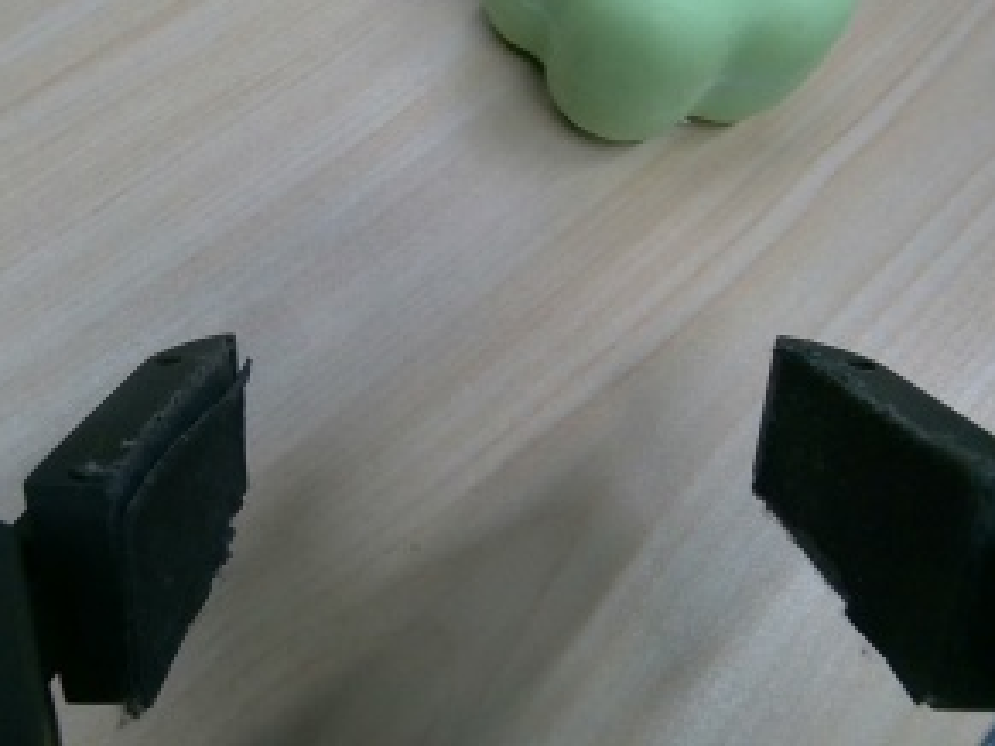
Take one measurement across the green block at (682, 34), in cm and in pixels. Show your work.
Actual span ≈ 5.9 cm
Edges: (500, 34), (839, 34)
Span in pixels = 839 - 500 = 339 px
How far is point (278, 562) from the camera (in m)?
0.117
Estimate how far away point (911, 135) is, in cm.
15.4
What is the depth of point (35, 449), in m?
0.119
